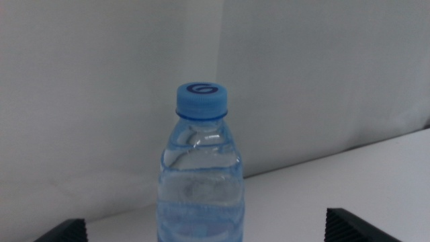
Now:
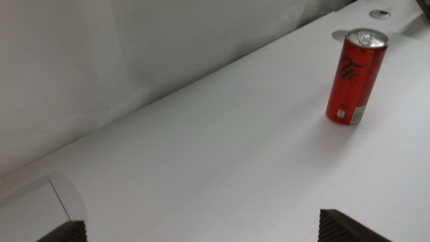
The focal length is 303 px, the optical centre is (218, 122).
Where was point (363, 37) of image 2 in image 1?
out of view
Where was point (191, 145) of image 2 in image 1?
out of view
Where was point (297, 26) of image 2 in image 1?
[425, 126]
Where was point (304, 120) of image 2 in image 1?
out of view
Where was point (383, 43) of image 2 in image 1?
out of view
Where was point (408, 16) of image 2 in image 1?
out of view
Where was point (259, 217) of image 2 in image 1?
out of view
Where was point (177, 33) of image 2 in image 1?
[289, 85]
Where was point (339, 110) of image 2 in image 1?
out of view
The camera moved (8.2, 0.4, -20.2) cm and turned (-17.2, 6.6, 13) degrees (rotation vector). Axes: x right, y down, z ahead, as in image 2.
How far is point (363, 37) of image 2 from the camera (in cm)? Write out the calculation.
In image 1: out of view, so can't triangulate
Estimated depth ≈ 39.8 cm
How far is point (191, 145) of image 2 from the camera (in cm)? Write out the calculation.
In image 1: out of view, so can't triangulate
Estimated depth ≈ 46.4 cm
